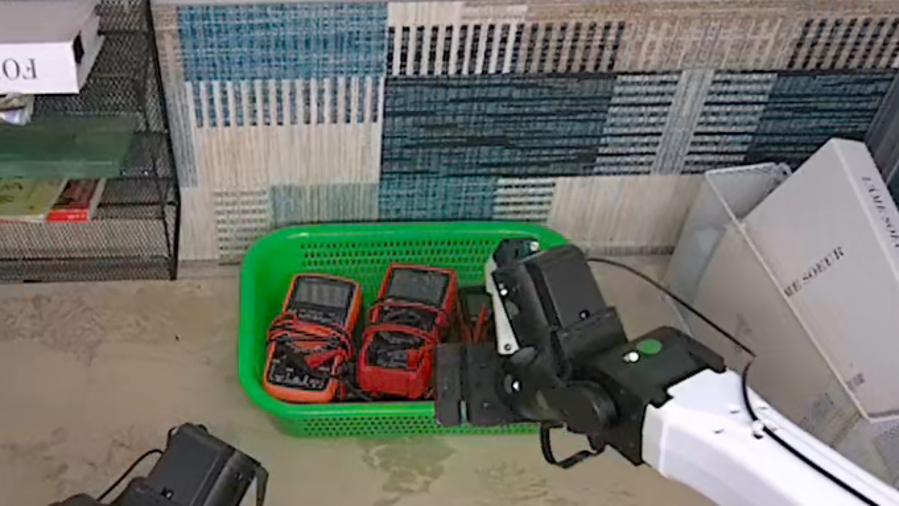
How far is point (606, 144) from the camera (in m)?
1.153
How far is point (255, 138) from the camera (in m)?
1.132
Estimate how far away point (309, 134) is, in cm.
112.6
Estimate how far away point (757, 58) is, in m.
1.064
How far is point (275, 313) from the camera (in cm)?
109.3
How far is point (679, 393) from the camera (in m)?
0.602
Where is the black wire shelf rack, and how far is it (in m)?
(83, 188), 1.061 m
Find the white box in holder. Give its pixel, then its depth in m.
(834, 250), 0.959 m
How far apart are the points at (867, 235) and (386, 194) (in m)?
0.513
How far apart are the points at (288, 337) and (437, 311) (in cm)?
16.2
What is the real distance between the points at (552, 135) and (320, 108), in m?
0.267
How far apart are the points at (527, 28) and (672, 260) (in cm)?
33.3
